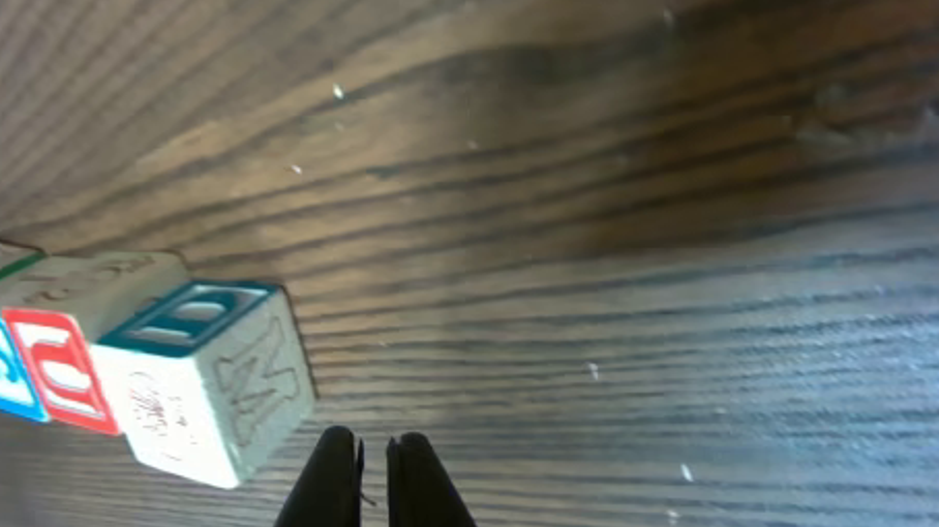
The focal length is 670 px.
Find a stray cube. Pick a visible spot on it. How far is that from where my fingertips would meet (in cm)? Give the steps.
Where the fingertips would meet: at (392, 465), depth ~ 9.5 cm
Stray cube: at (203, 375), depth ~ 12.4 cm
Ahead = object depth - fingertip depth = 12.4 - 9.5 = 2.9 cm
Right of the fingertips ~ -3.5 cm
Down from the fingertips ~ -0.6 cm
Total distance = sqrt(ahead**2 + right**2 + down**2) = sqrt(2.9**2 + (-3.5)**2 + (-0.6)**2) = 4.6 cm
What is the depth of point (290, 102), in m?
0.124
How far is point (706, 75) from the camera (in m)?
0.087
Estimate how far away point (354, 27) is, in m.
0.111
